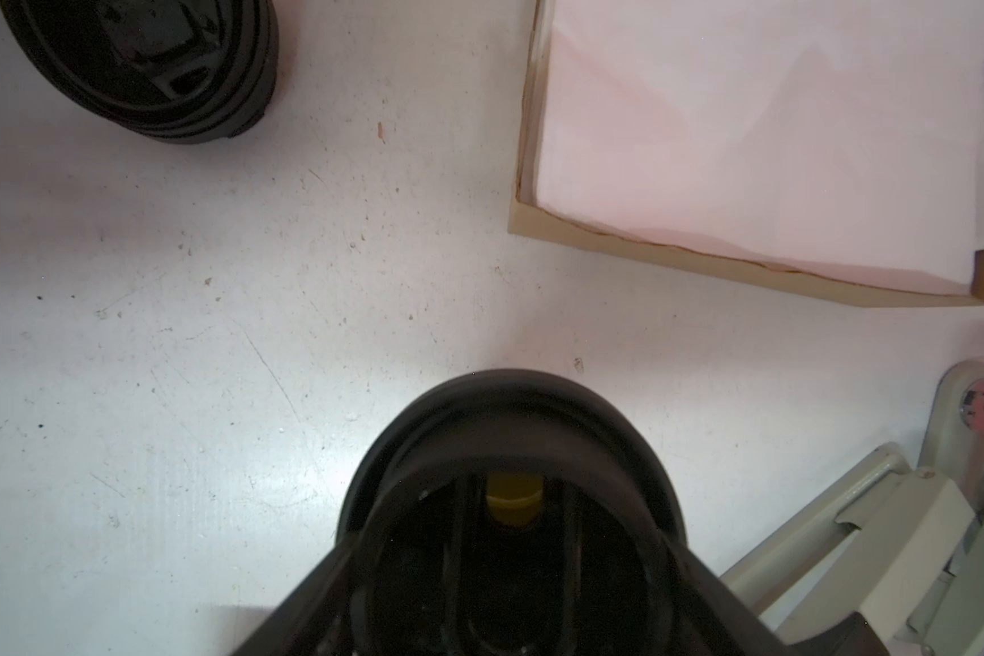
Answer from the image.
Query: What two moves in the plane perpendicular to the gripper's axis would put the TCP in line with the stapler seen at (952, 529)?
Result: right by 21.5 centimetres, down by 7.2 centimetres
